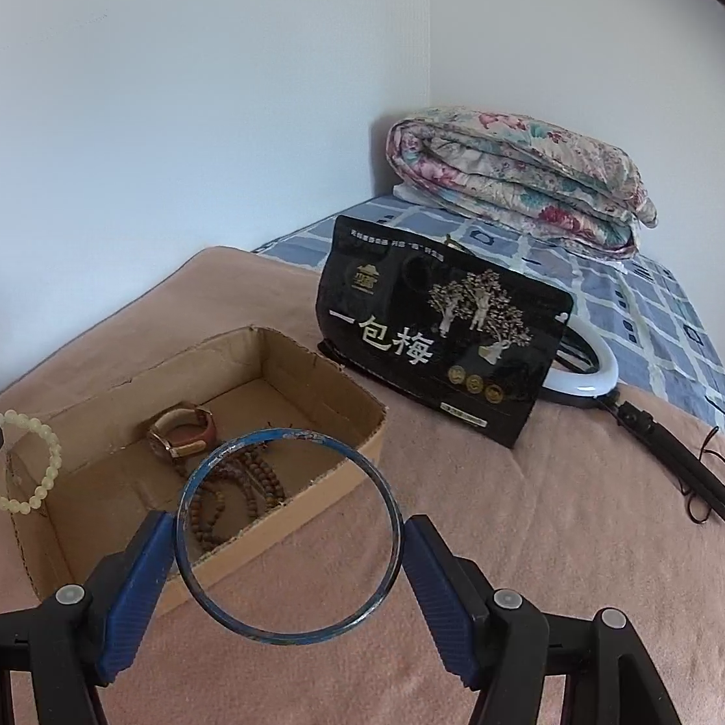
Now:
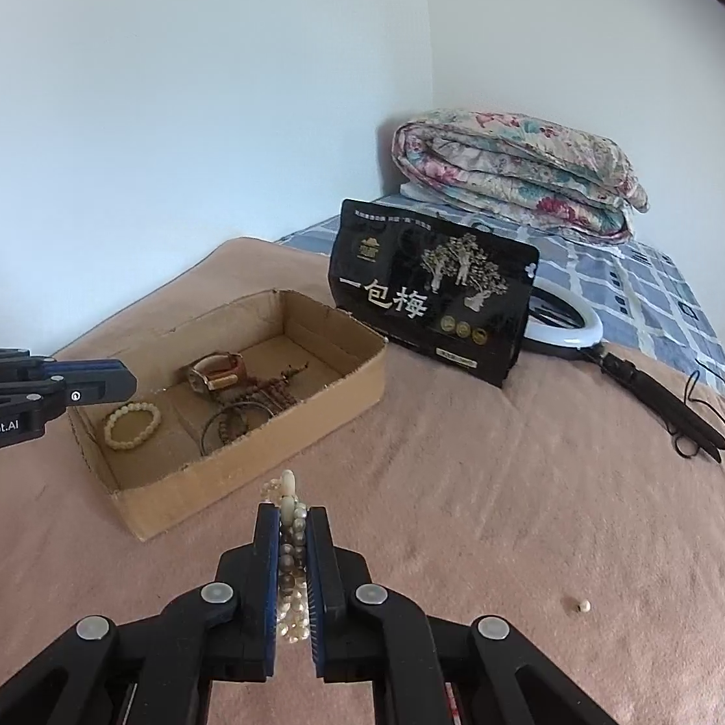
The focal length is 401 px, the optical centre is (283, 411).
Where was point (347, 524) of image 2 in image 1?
[333, 639]
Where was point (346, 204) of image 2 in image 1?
[341, 220]
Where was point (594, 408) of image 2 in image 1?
[609, 471]
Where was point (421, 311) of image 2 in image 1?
[425, 358]
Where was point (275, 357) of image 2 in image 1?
[251, 410]
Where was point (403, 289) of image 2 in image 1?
[405, 330]
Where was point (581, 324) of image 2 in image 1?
[596, 364]
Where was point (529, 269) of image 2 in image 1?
[561, 319]
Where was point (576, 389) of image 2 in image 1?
[590, 448]
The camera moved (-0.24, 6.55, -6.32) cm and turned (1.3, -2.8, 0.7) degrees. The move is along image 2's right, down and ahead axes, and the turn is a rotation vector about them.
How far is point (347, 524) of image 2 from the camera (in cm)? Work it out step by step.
Match in image 1: (333, 639)
Lens distortion: too large to triangulate
Depth by eye ≈ 28.0 cm
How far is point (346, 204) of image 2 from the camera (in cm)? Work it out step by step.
Match in image 1: (341, 220)
Lens distortion: too large to triangulate
Depth by eye ≈ 41.8 cm
